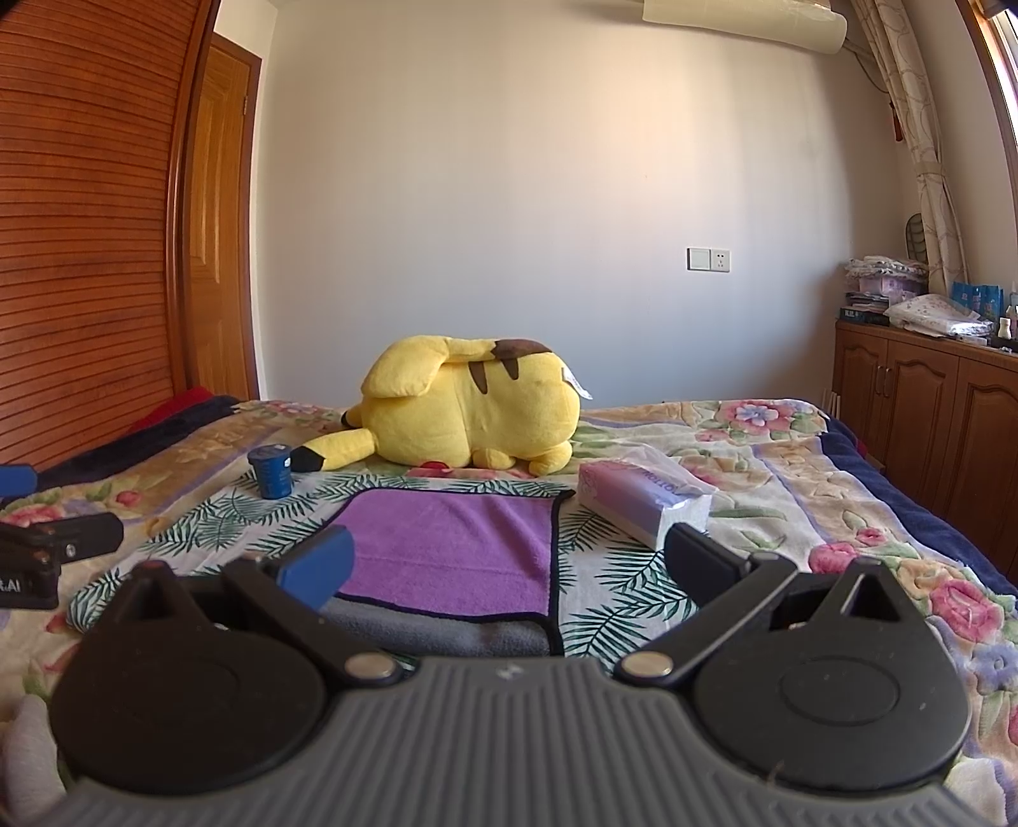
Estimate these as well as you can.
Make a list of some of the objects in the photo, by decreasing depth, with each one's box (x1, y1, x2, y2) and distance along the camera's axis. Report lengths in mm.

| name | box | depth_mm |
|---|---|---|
| wooden door | [185, 35, 260, 400] | 1623 |
| white wall socket | [710, 249, 730, 272] | 1560 |
| wooden door | [833, 330, 888, 461] | 1369 |
| yellow plush toy | [291, 336, 590, 475] | 762 |
| floral blanket | [0, 400, 1018, 824] | 628 |
| blue cup | [248, 444, 293, 500] | 583 |
| tissue pack | [578, 447, 716, 551] | 490 |
| leaf print cloth | [67, 471, 571, 630] | 486 |
| purple cloth | [335, 489, 558, 622] | 471 |

